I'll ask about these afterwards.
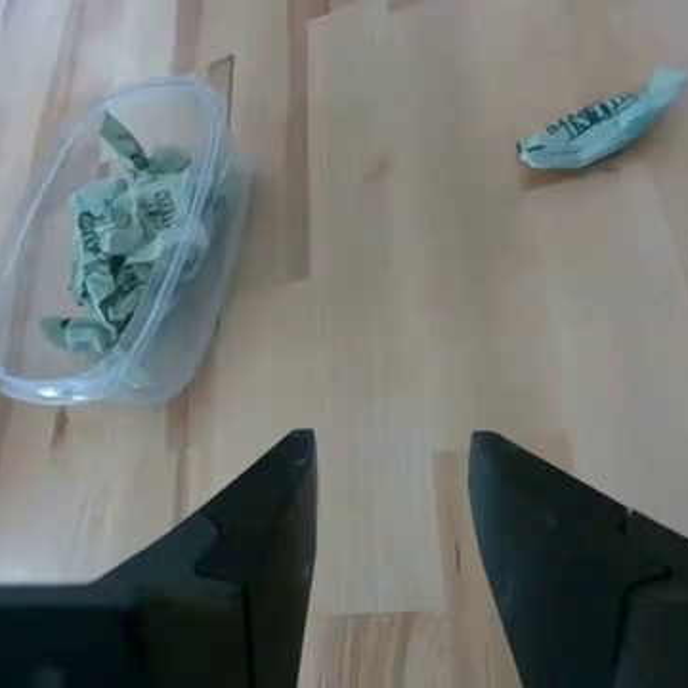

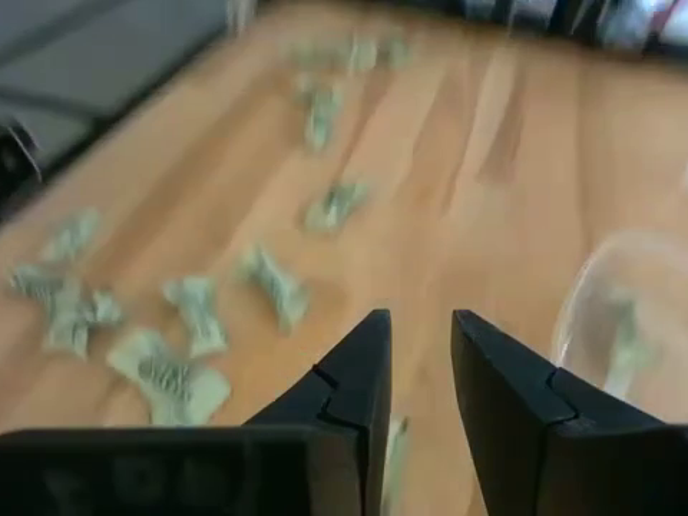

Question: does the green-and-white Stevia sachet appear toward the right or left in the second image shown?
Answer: Left

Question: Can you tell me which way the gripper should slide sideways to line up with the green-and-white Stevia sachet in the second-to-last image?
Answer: Right

